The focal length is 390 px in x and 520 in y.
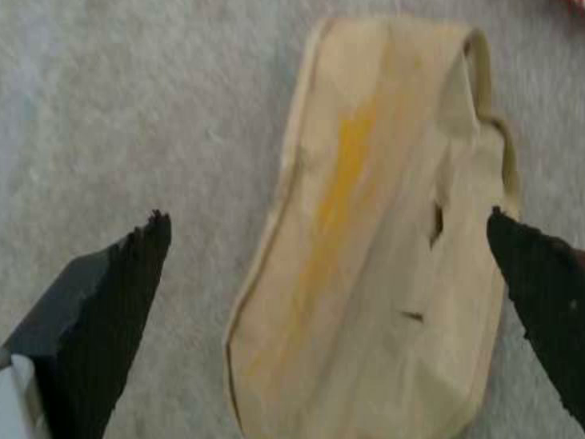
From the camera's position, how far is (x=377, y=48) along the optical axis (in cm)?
16.0

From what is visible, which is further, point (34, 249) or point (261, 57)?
point (34, 249)

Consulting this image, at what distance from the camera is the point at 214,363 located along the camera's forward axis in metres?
0.235

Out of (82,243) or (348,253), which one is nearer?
(348,253)

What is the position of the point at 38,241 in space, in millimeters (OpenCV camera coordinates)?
(-199, 13, 306)

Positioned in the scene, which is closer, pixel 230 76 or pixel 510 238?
pixel 510 238

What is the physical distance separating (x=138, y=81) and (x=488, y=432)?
0.283m

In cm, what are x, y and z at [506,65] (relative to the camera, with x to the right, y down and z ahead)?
(11.3, -6.1, 20.3)

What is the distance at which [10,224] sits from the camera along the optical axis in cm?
32.0

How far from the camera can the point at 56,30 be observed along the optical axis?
334mm

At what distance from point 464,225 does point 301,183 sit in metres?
0.069

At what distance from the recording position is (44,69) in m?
0.332

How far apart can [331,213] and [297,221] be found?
1.8cm

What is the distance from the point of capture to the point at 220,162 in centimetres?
25.6

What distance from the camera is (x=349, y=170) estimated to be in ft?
0.514

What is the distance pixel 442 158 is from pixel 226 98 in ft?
0.519

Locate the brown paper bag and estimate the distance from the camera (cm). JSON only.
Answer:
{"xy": [371, 261], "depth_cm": 14.5}

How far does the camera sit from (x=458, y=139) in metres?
0.151
